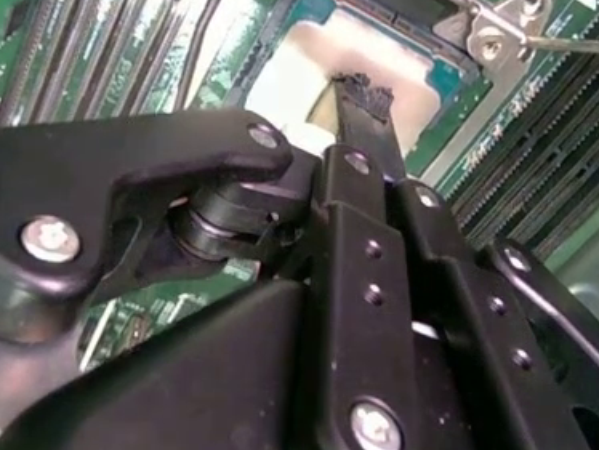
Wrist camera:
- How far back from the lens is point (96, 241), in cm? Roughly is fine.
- approx. 7 cm
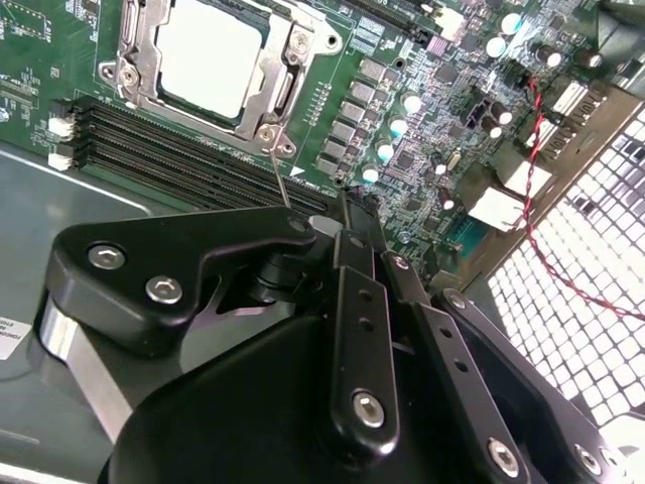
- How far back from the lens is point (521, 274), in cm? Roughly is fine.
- approx. 18 cm
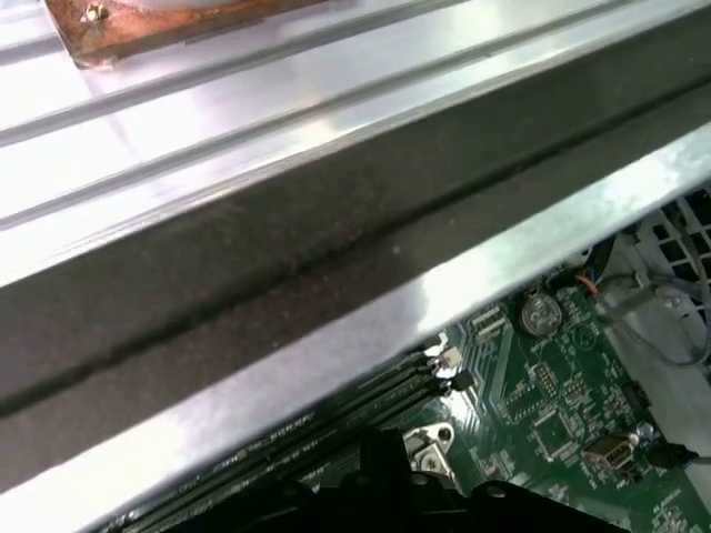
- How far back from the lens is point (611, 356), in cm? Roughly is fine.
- approx. 21 cm
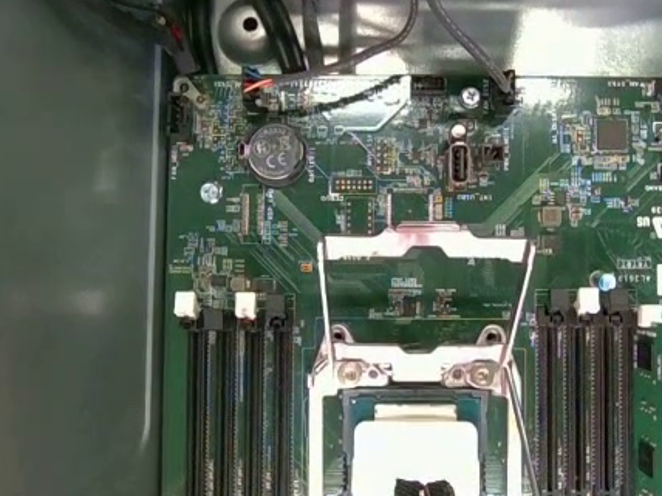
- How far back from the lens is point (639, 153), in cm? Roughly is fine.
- approx. 21 cm
